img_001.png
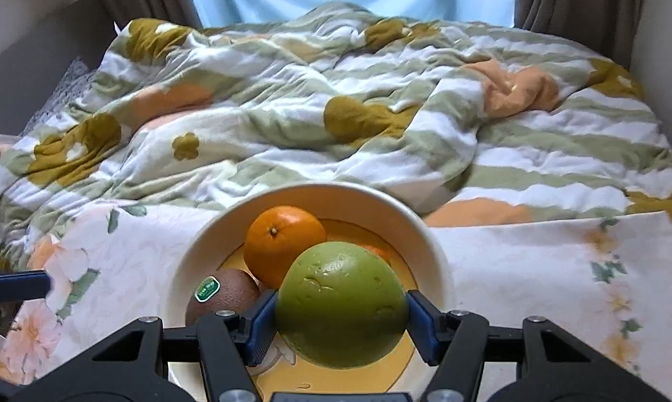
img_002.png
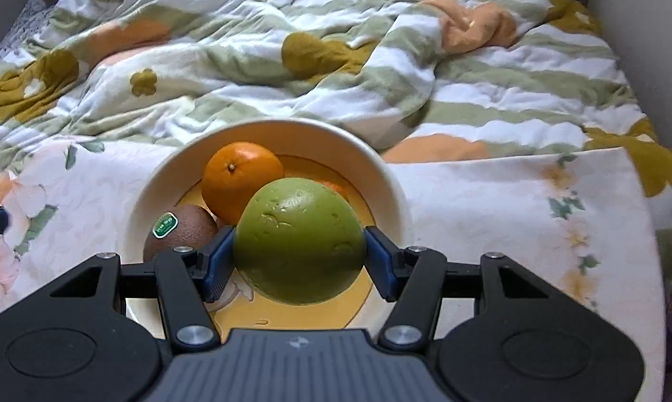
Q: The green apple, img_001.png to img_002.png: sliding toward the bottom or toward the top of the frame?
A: toward the top
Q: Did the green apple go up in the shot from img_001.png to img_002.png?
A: yes
